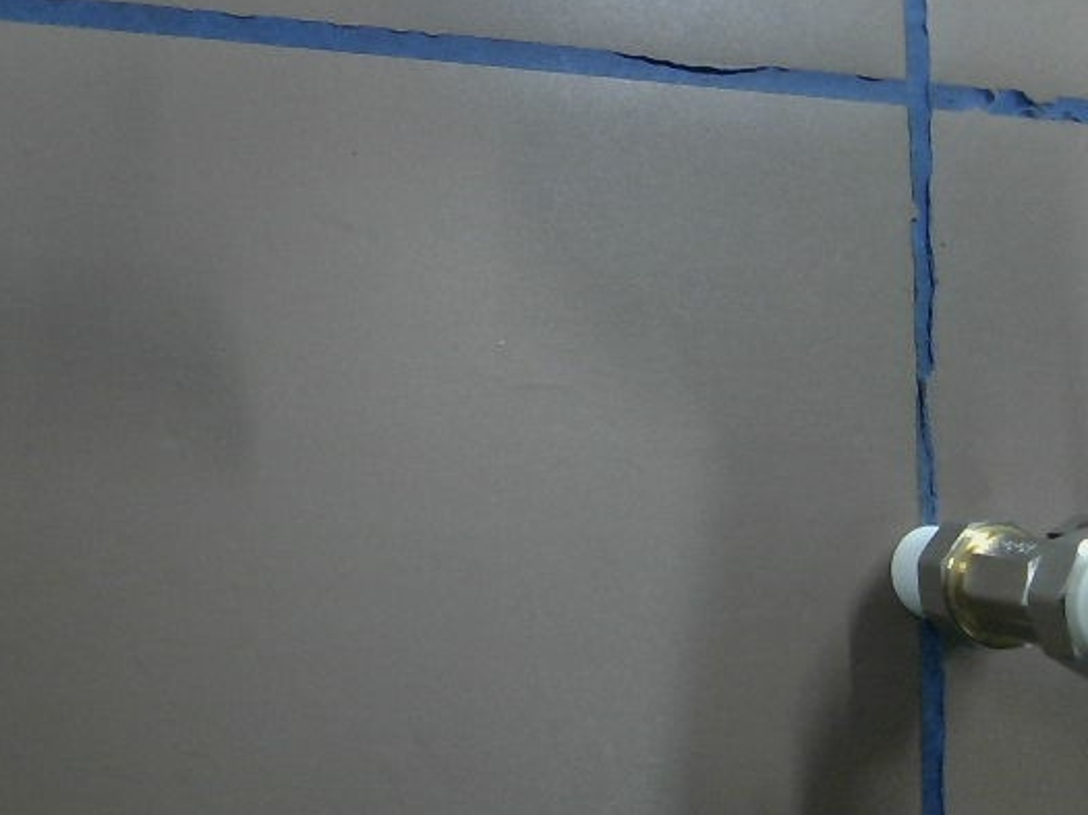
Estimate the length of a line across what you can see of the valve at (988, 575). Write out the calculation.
Real size ≈ 3.8 cm
Edge pixels: (988, 523), (988, 648)
Apparent size = 648 - 523 = 125 px
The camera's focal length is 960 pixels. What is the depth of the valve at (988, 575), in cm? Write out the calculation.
Depth = focal length × real size / apparent size = 960 × 3.8 / 125 = 29.2 cm
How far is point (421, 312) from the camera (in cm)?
31.8
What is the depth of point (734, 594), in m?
0.324
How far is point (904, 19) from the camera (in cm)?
35.8
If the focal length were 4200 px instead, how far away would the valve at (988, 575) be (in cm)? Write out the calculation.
Depth = focal length × real size / apparent size = 4200 × 3.8 / 125 = 127.7 cm
